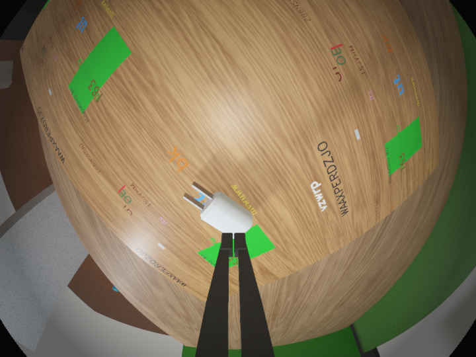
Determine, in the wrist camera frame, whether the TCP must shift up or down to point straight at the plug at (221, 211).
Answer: up
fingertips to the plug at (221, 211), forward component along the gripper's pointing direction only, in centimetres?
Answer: 1.6 centimeters
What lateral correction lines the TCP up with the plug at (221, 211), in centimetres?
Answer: left 0.8 centimeters
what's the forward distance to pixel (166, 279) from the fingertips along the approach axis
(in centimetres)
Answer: 3.2 centimeters
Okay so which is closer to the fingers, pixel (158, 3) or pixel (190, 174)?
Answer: pixel (190, 174)
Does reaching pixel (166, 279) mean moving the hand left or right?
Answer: left
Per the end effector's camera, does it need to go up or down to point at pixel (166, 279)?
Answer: down
